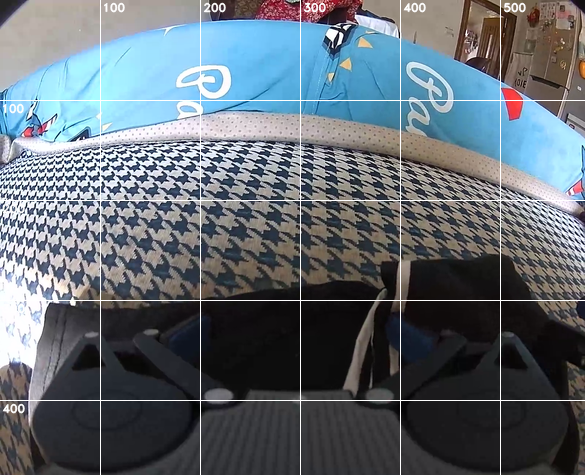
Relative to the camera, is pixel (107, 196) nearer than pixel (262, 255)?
No.
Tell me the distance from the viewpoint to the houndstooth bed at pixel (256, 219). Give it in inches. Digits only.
8.5
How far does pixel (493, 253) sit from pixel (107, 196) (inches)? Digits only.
15.4
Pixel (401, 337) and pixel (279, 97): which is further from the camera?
pixel (279, 97)
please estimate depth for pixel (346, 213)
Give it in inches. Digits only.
9.2
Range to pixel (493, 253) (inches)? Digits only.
8.6
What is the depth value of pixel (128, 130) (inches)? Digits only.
12.0
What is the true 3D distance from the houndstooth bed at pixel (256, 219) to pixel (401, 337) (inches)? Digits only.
5.7
